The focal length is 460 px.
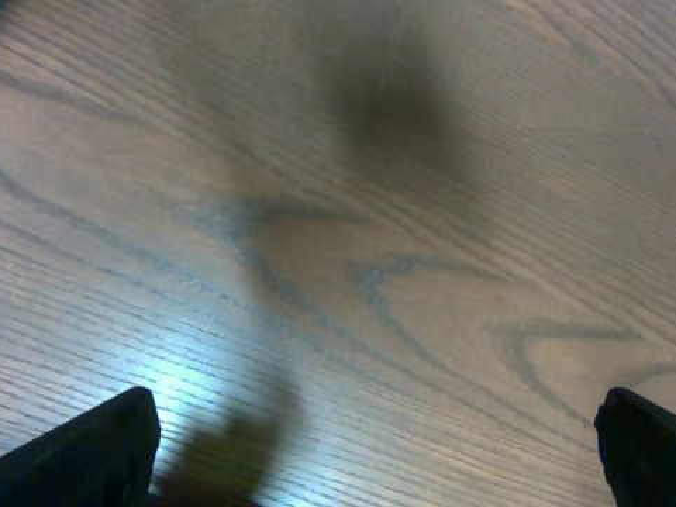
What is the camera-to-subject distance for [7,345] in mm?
254

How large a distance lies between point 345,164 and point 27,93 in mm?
180

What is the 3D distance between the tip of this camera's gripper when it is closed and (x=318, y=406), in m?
0.192

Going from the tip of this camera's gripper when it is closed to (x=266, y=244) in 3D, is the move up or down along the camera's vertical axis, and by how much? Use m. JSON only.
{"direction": "up", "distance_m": 0.039}

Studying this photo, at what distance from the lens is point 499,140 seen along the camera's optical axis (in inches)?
12.09

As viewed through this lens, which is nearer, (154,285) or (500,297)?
(154,285)

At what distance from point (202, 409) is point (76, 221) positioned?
12.6cm

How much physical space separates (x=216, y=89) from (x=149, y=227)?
0.091m

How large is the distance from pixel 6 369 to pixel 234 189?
0.153 m

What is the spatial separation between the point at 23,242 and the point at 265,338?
14.0cm

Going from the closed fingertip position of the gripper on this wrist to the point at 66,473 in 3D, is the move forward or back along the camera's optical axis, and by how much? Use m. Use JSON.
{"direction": "back", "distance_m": 0.019}

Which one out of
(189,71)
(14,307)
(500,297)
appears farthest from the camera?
(500,297)

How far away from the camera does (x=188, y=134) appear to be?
0.275m

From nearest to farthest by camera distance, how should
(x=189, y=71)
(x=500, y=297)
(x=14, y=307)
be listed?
(x=14, y=307) → (x=189, y=71) → (x=500, y=297)

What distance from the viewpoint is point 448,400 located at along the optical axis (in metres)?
0.290

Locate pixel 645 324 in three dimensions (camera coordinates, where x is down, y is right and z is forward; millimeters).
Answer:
(52, 226, 317)

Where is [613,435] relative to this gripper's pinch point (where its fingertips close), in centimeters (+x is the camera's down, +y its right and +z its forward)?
(0.2, 4.7, -1.1)

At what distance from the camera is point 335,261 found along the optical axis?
28.4cm

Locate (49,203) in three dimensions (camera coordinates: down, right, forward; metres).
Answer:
(-0.027, -0.157, 0.262)

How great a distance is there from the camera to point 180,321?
26.8 cm

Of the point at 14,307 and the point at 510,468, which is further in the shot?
the point at 510,468

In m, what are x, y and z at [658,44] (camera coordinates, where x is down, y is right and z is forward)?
(-0.163, 0.249, 0.334)

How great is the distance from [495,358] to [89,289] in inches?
9.79

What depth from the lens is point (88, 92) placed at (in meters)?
0.268

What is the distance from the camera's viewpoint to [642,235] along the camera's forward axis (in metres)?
0.321

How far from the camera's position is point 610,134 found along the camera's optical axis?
322 millimetres
